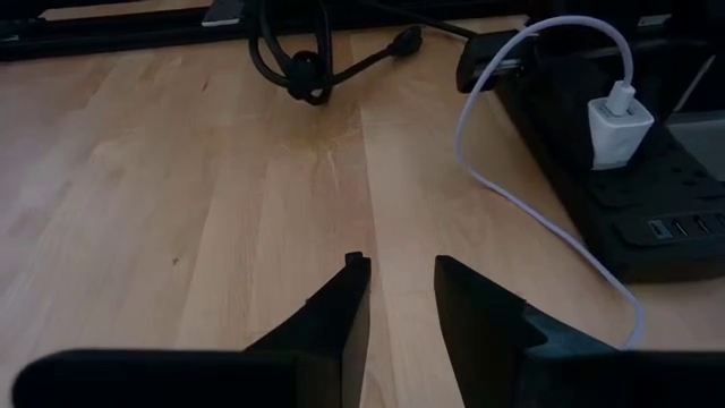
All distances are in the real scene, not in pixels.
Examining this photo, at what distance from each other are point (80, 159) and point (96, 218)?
0.090 metres

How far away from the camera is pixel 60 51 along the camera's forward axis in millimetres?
483

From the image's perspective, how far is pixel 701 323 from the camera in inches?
8.61

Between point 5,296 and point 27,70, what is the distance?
0.366m

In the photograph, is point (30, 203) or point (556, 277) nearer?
point (556, 277)

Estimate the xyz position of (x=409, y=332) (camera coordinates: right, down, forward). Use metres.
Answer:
(0.027, 0.076, 0.222)

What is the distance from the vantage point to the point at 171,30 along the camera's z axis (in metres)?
0.486

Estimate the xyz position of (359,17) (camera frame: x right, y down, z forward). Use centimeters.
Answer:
(-0.8, -25.8, 49.7)

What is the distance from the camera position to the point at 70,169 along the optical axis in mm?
336

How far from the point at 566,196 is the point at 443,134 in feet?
0.402

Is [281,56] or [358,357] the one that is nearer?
[358,357]

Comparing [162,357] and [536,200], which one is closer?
[162,357]

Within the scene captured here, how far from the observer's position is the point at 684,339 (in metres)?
0.214

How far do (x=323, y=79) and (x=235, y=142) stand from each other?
10.3 cm

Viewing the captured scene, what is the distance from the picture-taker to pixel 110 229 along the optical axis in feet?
0.942

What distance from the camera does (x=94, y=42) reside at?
1.584 ft

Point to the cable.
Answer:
(511, 198)

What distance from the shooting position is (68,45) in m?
0.482
